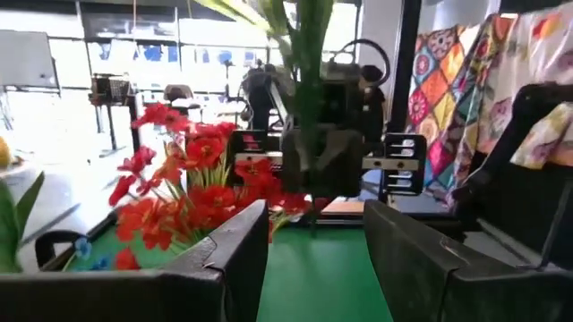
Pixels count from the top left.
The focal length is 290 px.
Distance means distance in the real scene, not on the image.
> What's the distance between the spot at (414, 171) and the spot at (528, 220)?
271 cm
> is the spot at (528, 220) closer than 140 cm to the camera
no
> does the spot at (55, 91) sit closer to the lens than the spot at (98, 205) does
no
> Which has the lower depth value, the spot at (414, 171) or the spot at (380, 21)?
the spot at (414, 171)
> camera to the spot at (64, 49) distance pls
375 cm
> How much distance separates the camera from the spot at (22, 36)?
358 cm
